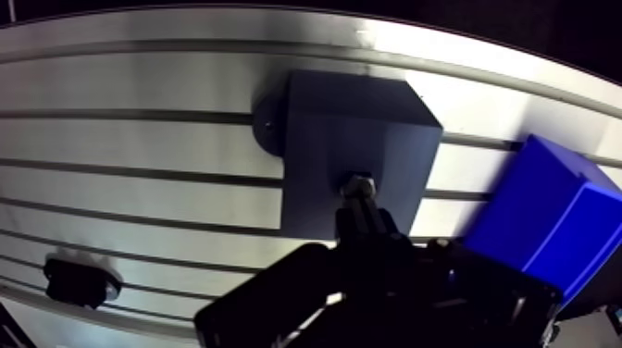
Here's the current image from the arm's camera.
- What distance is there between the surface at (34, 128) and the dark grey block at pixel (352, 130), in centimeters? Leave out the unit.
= 25.4
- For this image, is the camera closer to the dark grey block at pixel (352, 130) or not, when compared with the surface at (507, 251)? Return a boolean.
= True
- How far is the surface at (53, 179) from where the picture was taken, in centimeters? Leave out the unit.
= 26.3
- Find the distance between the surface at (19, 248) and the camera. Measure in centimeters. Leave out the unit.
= 32.0
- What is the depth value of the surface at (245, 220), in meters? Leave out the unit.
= 0.282
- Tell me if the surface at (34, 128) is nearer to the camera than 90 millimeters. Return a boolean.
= False
